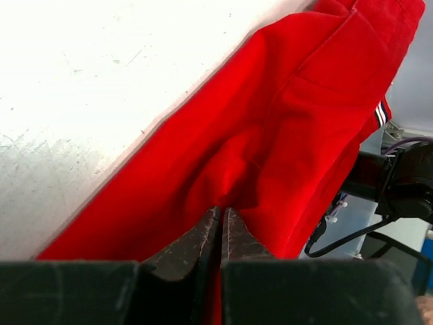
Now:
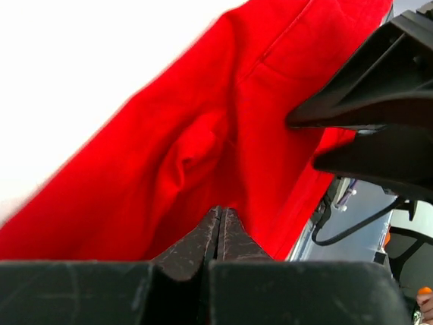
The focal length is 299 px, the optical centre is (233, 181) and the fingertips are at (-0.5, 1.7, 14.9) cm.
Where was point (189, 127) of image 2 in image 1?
[223, 145]
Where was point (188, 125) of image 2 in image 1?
[222, 143]
